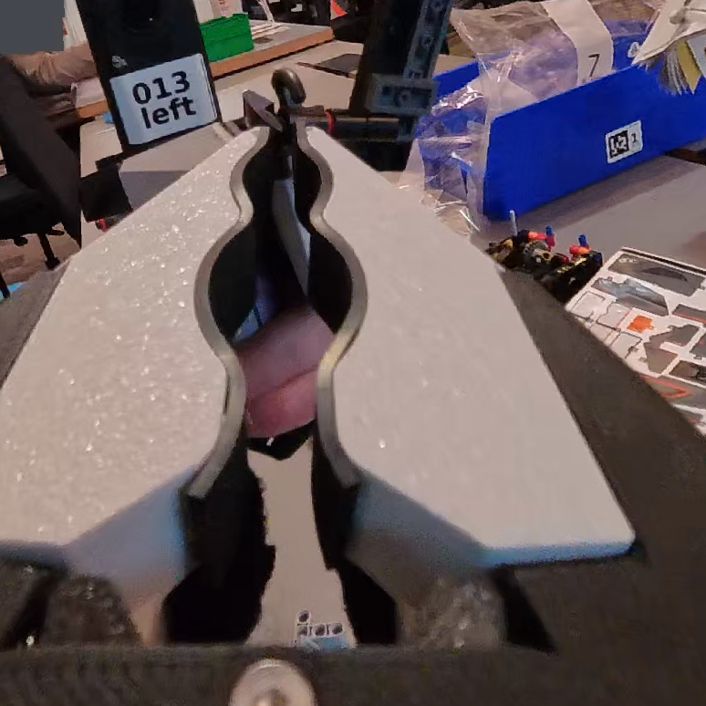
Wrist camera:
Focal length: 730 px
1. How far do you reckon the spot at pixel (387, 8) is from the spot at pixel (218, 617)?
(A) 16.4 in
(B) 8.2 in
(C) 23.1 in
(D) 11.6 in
(D)
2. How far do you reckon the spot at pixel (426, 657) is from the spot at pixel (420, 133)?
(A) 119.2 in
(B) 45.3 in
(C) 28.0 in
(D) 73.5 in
(C)
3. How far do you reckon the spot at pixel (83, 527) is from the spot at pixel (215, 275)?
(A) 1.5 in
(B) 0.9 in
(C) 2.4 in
(A)
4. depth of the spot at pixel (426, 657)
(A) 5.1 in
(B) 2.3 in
(B)
